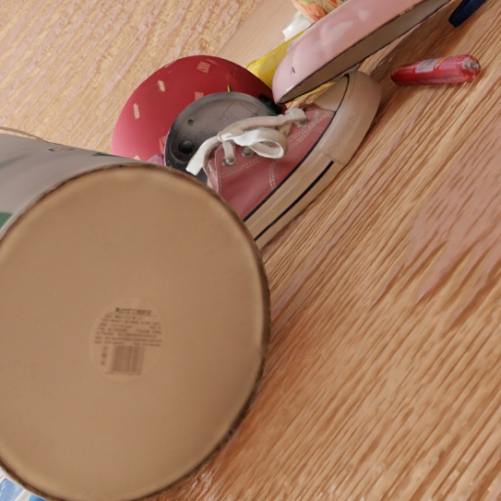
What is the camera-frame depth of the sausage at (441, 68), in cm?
63.2
